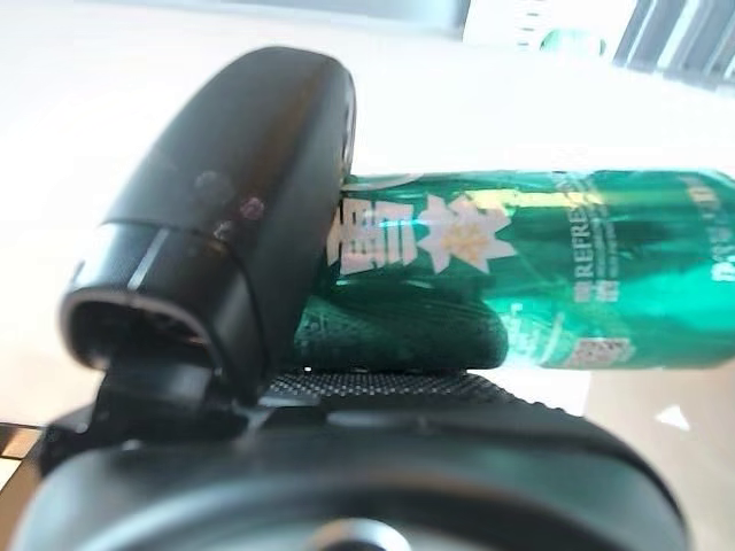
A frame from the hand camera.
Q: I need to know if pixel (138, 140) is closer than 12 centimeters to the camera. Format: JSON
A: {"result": false}
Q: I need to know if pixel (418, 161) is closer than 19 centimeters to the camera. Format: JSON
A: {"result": false}
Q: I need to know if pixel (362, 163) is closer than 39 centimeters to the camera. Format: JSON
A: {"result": true}
